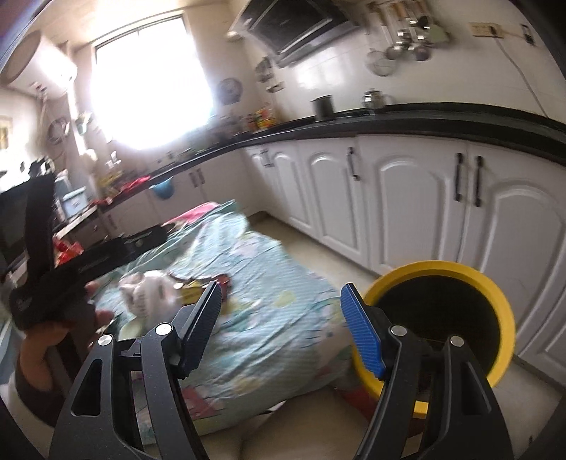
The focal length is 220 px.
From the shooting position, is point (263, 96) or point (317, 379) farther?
point (263, 96)

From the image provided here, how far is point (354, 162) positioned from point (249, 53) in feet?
6.986

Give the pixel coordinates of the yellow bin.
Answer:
[495, 304]

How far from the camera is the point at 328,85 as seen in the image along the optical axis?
1.263m

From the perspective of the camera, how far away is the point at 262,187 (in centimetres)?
168.7

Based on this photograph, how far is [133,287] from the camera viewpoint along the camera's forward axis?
307 millimetres

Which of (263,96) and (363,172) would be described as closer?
(363,172)

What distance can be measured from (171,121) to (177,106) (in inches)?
6.92

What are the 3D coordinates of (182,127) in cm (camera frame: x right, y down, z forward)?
(-101.2, -107.9, 187.5)

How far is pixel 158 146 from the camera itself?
1.826m

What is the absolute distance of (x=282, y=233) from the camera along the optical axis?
1.666 meters

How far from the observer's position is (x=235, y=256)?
0.443 meters

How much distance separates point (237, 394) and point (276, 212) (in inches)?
60.44

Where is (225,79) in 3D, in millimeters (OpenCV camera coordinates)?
(-608, -1653, 1866)

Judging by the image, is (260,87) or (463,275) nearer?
(463,275)

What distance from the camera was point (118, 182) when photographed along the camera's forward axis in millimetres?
1559

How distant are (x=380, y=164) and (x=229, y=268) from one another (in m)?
0.562

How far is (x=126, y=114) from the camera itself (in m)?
1.550
